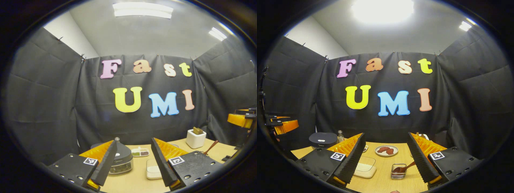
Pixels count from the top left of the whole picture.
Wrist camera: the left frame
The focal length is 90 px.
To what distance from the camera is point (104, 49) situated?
7.413 ft

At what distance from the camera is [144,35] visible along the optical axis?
66.68 inches

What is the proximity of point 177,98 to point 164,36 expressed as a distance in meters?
2.02

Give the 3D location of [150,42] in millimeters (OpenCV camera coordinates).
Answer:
(595, -1724, 1907)

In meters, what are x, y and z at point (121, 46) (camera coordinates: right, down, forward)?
(-0.235, -1.676, 2.146)

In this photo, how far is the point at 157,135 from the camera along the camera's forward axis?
0.83 meters

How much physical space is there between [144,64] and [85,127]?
1.22 meters

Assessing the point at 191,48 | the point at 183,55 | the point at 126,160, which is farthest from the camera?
the point at 183,55

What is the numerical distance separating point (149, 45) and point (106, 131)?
2.55 m

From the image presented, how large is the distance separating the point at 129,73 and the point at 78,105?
80.2 centimetres

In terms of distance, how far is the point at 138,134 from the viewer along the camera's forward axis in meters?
0.85

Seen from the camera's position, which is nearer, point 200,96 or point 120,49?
point 200,96

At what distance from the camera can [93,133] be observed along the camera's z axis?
87.9cm

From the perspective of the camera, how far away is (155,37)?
1.70m

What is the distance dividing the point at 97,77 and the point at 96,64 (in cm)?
27.2

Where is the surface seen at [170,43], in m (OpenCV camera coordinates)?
(1.168, -1.738, 1.776)

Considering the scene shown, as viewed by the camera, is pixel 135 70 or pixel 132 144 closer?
pixel 132 144

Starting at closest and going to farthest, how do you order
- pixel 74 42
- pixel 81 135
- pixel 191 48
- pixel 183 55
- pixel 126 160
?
pixel 126 160 < pixel 81 135 < pixel 74 42 < pixel 191 48 < pixel 183 55

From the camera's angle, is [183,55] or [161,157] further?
[183,55]

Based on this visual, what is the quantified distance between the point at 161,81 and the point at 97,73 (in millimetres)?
848

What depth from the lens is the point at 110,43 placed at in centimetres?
203.4

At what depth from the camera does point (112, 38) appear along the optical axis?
6.157ft

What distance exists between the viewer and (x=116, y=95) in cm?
97.7
